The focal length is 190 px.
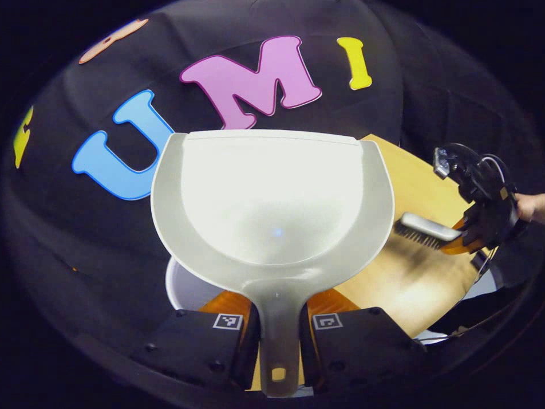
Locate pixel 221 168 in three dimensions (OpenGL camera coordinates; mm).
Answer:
(-44, 35, -152)

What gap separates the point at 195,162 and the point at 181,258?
0.309 ft

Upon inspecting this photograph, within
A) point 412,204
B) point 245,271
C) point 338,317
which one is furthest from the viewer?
point 412,204

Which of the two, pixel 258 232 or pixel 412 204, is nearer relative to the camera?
pixel 258 232

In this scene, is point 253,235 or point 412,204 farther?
point 412,204

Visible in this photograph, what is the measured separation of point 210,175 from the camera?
152 millimetres

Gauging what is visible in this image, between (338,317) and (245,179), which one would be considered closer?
(338,317)

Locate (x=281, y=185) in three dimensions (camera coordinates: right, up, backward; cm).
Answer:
(0.8, 1.8, -15.3)

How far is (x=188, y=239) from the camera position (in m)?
0.130

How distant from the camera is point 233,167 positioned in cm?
15.3

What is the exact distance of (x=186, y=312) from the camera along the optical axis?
7.1cm

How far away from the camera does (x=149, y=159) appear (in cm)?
33.4

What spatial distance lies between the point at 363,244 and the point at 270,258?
0.249 feet

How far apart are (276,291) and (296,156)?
12.4 centimetres

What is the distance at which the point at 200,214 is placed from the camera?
0.147 m

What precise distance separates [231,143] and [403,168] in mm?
588

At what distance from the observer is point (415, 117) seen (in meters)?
0.589

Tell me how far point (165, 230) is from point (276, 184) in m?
0.098

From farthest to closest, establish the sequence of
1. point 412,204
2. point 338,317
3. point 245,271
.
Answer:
point 412,204, point 245,271, point 338,317

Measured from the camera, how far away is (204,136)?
0.499ft

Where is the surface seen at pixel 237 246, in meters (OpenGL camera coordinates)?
(-0.029, -0.039, -0.145)

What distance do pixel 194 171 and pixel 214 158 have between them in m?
0.022

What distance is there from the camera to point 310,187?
0.505 ft
